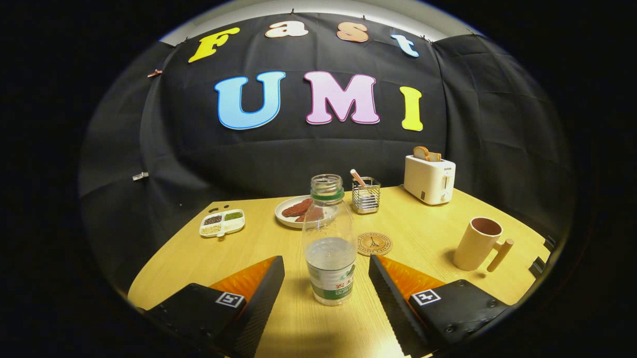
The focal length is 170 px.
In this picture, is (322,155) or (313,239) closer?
(313,239)

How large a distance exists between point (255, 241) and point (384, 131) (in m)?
0.77

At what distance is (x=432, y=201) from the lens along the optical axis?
0.49m

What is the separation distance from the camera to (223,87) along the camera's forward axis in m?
0.57

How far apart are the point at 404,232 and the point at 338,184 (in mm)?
333

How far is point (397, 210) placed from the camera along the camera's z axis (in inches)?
20.33

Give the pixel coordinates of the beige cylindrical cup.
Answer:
(480, 244)

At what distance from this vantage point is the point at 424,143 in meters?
0.85

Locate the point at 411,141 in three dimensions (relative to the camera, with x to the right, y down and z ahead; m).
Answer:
(0.507, -0.247, 0.825)

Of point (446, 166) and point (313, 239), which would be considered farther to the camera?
point (446, 166)

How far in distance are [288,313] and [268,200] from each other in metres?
0.56

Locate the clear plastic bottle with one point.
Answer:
[329, 239]

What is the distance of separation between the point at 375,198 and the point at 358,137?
378 millimetres

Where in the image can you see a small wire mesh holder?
[365,195]

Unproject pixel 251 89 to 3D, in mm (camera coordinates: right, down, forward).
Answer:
(-297, -452, 606)

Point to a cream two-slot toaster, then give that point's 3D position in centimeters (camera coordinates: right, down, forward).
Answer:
(429, 179), at (37.9, -0.6, 49.7)

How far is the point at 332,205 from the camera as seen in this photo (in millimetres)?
149

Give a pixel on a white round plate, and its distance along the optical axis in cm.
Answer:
[278, 211], 55.3 cm

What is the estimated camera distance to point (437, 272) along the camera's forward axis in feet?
0.68

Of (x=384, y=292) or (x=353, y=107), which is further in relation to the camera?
(x=353, y=107)

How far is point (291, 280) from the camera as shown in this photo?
253mm

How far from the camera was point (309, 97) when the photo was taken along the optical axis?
2.183 feet

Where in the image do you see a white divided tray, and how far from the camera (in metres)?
(223,222), 0.457 metres
